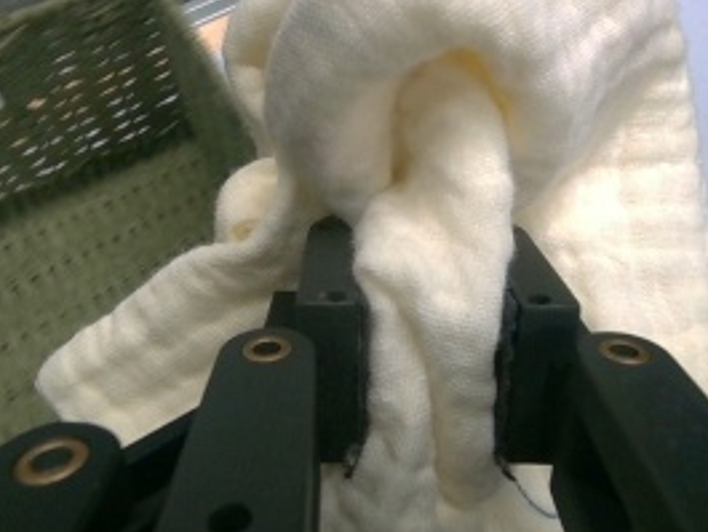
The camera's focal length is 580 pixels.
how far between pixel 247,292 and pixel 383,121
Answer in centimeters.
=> 5.1 cm.
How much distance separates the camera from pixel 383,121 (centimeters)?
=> 9.7 cm.
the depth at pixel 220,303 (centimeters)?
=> 12.9 cm.
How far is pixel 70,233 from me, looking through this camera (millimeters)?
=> 345 mm.
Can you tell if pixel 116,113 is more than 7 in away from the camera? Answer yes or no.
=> Yes.
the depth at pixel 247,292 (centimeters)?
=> 12.7 cm.
